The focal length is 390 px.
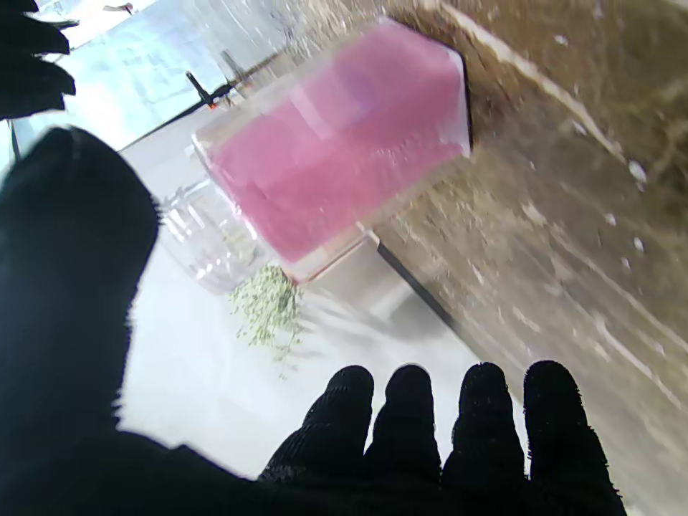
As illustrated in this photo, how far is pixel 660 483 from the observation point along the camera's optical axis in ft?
0.794

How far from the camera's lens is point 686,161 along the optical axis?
0.097 metres

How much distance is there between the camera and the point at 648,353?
165 mm

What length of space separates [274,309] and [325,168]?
582mm

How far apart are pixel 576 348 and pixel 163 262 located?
81.7cm

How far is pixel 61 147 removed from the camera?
210 millimetres

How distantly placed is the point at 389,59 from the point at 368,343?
0.509 metres

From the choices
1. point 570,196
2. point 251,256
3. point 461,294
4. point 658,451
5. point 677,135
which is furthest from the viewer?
point 461,294

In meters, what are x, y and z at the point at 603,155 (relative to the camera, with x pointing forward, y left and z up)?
(0.119, -0.084, 0.033)

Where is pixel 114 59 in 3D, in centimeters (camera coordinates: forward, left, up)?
(189.4, 104.5, 90.5)

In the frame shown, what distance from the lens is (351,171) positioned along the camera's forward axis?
0.160 metres

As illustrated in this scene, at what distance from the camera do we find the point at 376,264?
26.83 inches

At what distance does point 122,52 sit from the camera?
1.877 meters

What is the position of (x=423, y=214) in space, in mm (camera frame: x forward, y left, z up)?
(313, -65, 35)

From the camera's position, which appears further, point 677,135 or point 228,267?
point 228,267

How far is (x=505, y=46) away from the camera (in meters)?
0.126

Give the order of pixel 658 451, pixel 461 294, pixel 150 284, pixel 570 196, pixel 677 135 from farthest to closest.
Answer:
pixel 150 284
pixel 461 294
pixel 658 451
pixel 570 196
pixel 677 135

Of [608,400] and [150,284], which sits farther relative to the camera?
[150,284]

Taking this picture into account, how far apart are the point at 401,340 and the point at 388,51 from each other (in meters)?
0.496

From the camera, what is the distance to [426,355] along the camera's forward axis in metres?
0.579

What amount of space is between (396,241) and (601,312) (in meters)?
0.298

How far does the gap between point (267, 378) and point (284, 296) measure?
143mm

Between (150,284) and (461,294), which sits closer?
(461,294)
